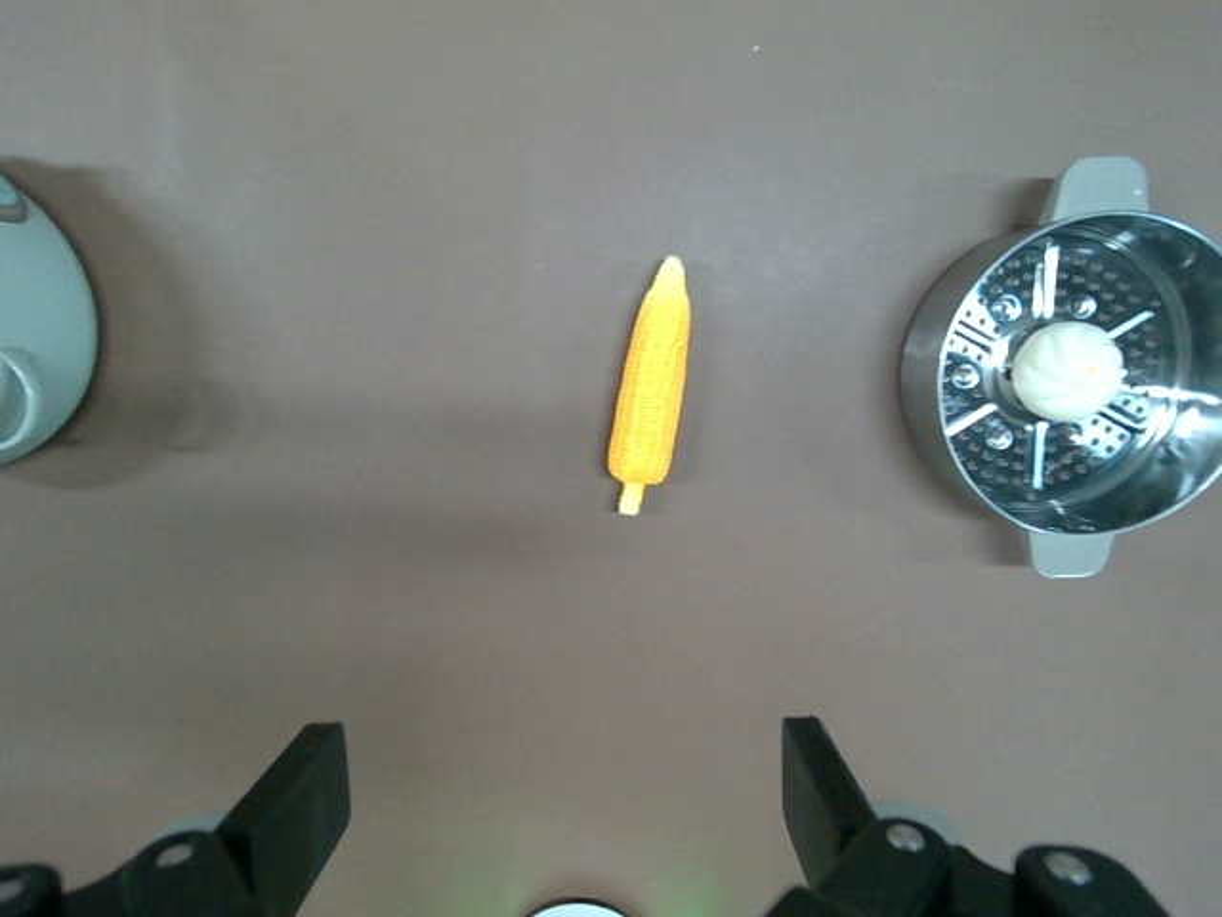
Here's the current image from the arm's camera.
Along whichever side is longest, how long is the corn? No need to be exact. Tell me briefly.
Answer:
Roughly 8 in at its longest.
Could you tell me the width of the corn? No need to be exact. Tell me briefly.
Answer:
Approximately 2 in.
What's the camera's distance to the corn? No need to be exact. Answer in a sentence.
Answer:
The depth is 22 in.
